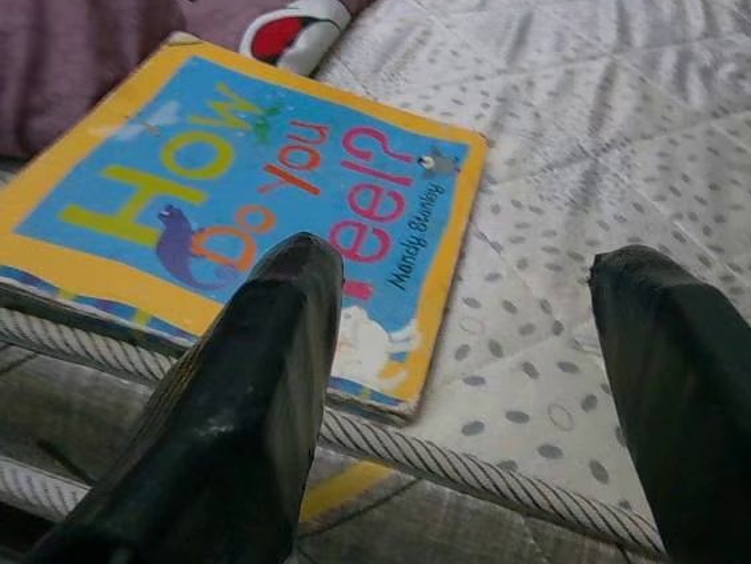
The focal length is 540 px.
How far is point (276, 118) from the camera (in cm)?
28.0
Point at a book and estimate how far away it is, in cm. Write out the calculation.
Location: (220, 154)
Edge pixels: (41, 154), (451, 274)
Span in the image = √((451 - 41)² + (274 - 154)²) = 427 px
Actual span ≈ 18.6 cm
Distance from the camera = focal length · actual span / span in the image = 540 · 18.6 / 427 = 23.5 cm
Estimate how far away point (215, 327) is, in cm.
6.7
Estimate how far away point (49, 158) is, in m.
0.234
